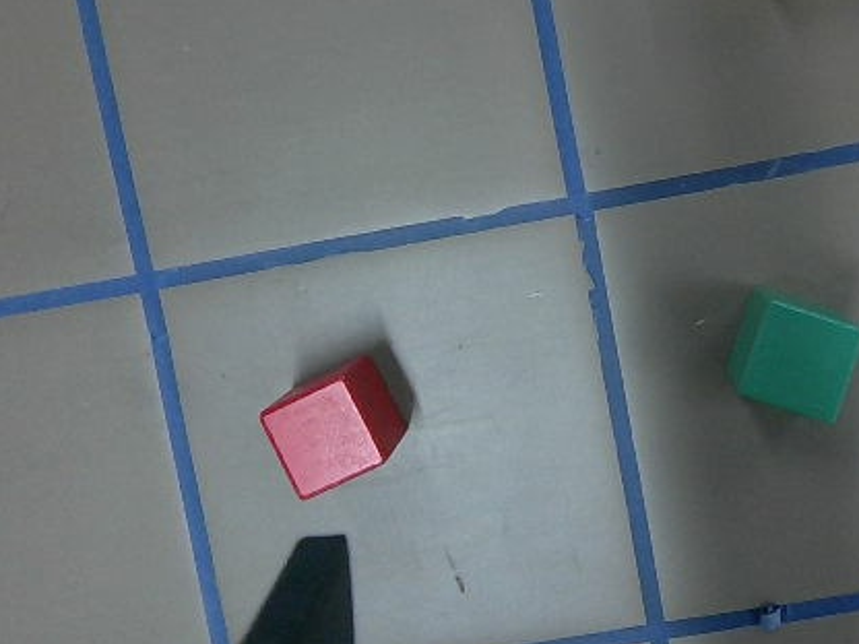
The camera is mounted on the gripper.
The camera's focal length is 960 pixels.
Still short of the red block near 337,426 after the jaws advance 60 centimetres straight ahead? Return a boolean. False
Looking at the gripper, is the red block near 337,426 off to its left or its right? Left
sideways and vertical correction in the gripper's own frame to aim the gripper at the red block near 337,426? 12.2 centimetres to the left; 8.2 centimetres down
